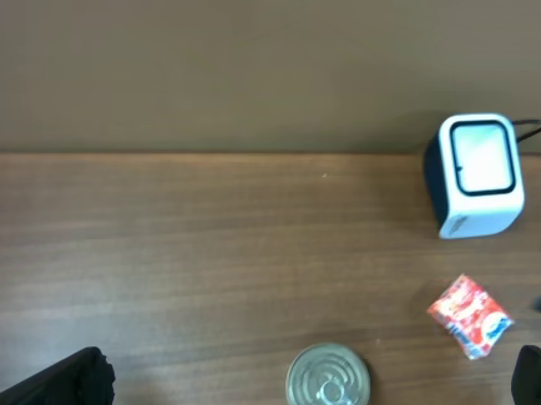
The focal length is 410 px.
To move the small white box at pixel (x=470, y=166) away from the middle of the image, do I slide it right or left? -> right
If something struck the small white box at pixel (x=470, y=166) on its right as seen in the photo, would the small white box at pixel (x=470, y=166) move toward the middle or the edge of the frame? -> the middle
